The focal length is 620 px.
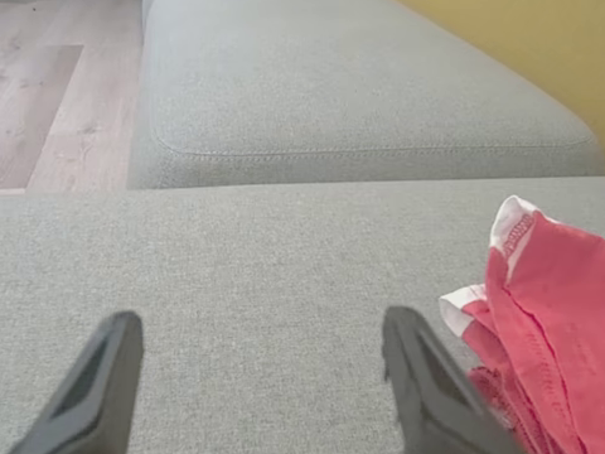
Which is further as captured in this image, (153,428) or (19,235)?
(19,235)

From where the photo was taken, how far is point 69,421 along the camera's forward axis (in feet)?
0.249

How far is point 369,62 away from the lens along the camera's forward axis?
849mm

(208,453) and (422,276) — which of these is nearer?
(208,453)

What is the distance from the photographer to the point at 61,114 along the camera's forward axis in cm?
166.0

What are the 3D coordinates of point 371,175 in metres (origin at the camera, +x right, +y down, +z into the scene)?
(0.075, -0.056, 0.693)

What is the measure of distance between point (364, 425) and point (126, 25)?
103.77 inches

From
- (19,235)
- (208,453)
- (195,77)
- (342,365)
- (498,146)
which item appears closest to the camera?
(208,453)

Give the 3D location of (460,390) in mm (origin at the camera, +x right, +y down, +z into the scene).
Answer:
(21, 22, 84)

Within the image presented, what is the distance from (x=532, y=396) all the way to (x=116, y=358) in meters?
0.173

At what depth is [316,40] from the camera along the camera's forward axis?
92.9cm

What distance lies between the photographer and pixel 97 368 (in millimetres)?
88

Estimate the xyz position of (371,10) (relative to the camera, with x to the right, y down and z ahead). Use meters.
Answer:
(0.123, -0.393, 1.166)

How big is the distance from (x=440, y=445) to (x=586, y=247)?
0.216 metres

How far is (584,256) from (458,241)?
0.152 meters

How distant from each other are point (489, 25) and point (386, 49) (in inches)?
11.74

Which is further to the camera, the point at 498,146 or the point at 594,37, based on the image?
the point at 594,37

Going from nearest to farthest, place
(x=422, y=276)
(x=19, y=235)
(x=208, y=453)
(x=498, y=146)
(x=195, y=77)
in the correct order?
(x=208, y=453) → (x=422, y=276) → (x=19, y=235) → (x=498, y=146) → (x=195, y=77)

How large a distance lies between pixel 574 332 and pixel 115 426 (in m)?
0.216

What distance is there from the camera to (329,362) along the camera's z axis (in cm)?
30.9

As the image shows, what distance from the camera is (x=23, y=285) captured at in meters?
0.363

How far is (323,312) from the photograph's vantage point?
34.3 cm

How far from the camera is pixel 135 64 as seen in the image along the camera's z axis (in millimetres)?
2110
